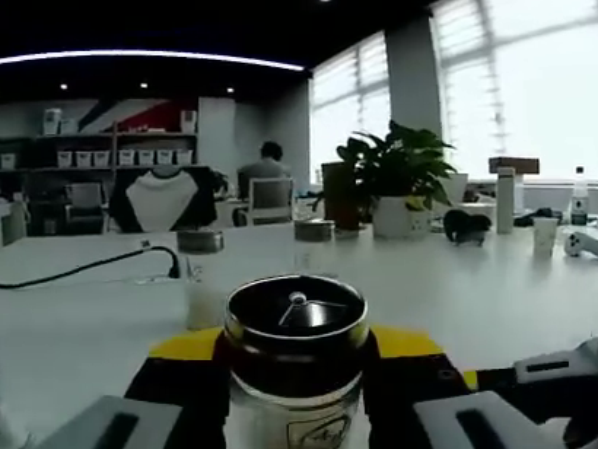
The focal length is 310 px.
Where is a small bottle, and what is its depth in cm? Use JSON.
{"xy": [199, 247], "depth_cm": 31.6}
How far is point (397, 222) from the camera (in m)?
0.87
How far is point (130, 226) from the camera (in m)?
1.10
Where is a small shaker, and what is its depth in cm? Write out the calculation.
Position in the image: (315, 255)
Edges: (296, 249), (335, 248)
Apparent size = √((335 - 296)² + (249 - 248)²) = 39 px
Actual size ≈ 5.0 cm
Depth = focal length · actual size / apparent size = 310 · 5.0 / 39 = 39.7 cm
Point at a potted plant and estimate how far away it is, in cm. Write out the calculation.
Position in the image: (400, 168)
Edges: (388, 132), (427, 232)
Apparent size = √((427 - 388)² + (232 - 132)²) = 107 px
Actual size ≈ 33.0 cm
Depth = focal length · actual size / apparent size = 310 · 33.0 / 107 = 95.6 cm
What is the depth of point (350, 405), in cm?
8.5
